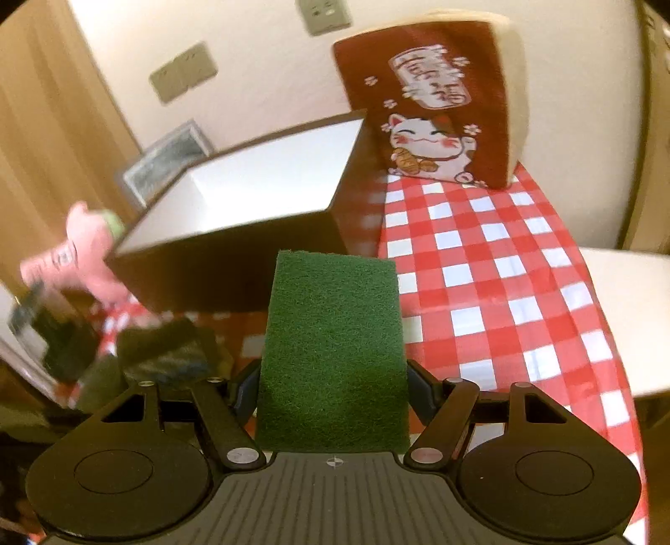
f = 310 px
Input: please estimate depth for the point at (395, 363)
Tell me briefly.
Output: 5.2 inches, roughly.
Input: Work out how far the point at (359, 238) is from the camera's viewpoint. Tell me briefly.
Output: About 11.1 inches.
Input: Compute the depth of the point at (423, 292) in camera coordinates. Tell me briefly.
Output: About 11.5 inches.
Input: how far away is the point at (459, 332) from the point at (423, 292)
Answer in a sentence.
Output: I get 2.3 inches.
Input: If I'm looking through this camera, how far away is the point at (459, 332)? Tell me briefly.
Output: Close to 9.8 inches.
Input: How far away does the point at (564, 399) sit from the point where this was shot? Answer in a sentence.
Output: It's 6.9 inches away.
